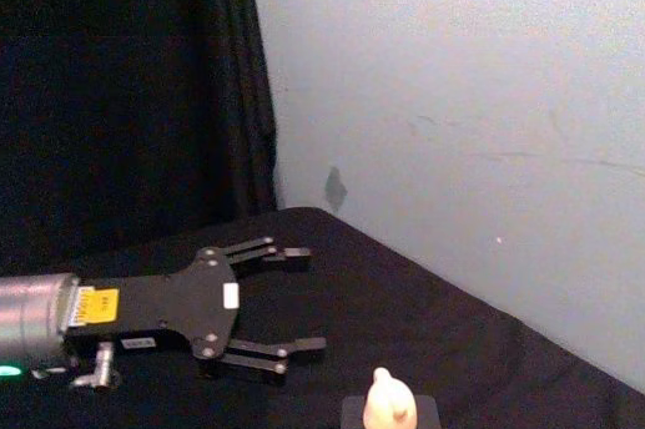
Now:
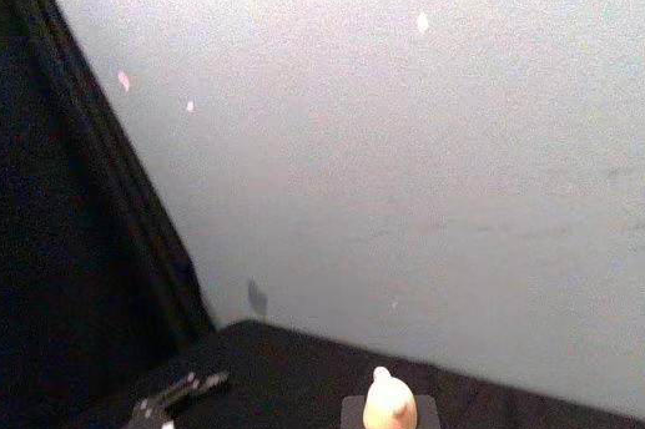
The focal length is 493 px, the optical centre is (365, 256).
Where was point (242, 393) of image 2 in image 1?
[297, 280]
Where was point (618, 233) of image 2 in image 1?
out of view
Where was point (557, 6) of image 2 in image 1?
out of view
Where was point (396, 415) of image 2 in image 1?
moved
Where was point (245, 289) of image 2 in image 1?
[324, 175]
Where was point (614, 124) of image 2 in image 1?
out of view
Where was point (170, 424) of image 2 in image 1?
[234, 284]
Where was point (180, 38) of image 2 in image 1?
out of view
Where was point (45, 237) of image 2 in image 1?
[138, 54]
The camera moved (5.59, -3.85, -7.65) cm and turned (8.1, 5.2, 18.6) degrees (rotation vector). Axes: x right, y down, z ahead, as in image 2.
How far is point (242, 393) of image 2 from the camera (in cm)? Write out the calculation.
Match in image 1: (297, 280)
Lens distortion: small
Without the rotation = (297, 280) rotated by (-8.1, -5.2, -18.6) degrees = (273, 379)
Disparity in x = 273 - 242 = 31 px
Pixels from centre = 273 - 365 = -92 px
Depth = (focal length × move right - pixels from centre × move ahead) / disparity = (493 × 5.59 - (-92) × (-7.65)) / 31 = (2755.87 - 703.8) / 31 = 2052.07 / 31 = 66.2 cm
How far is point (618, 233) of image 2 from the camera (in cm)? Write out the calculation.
Match in image 1: out of view, so can't triangulate
Depth ≈ 36.5 cm
